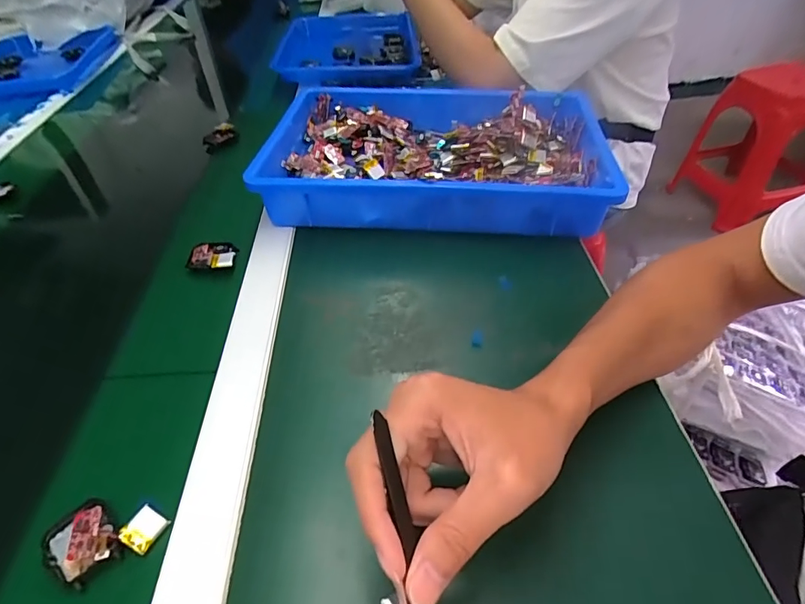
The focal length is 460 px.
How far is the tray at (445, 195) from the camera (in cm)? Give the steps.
Endpoints: (243, 174), (629, 188)
Actual size ≈ 46.4 cm
Apparent size = √((629 - 243)² + (188 - 174)²) = 386 px
Depth = focal length · actual size / apparent size = 460 · 46.4 / 386 = 55.3 cm
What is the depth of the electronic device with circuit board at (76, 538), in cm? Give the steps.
Endpoints: (45, 566), (109, 512)
Actual size ≈ 5.0 cm
Apparent size = √((109 - 45)² + (566 - 512)²) = 84 px
Depth = focal length · actual size / apparent size = 460 · 5.0 / 84 = 27.4 cm
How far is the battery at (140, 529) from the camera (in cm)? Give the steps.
Endpoints: (157, 511), (128, 548)
Actual size ≈ 2.8 cm
Apparent size = √((157 - 128)² + (548 - 511)²) = 47 px
Depth = focal length · actual size / apparent size = 460 · 2.8 / 47 = 27.4 cm
